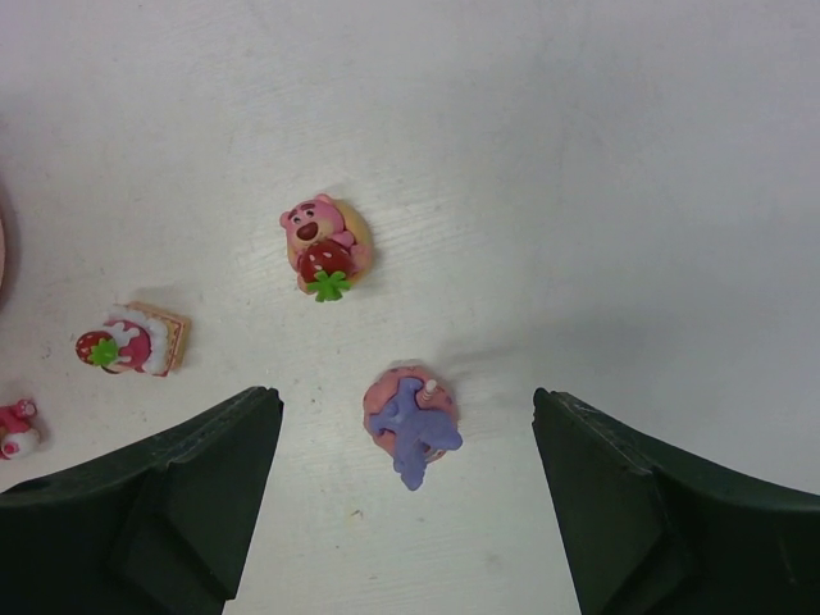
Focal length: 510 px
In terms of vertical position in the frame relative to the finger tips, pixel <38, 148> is further up.
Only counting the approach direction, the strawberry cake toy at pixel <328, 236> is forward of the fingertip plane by 14.4 centimetres.
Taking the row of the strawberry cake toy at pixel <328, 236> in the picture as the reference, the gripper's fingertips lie below it.
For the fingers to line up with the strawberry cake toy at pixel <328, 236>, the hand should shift 4.4 centimetres to the left.
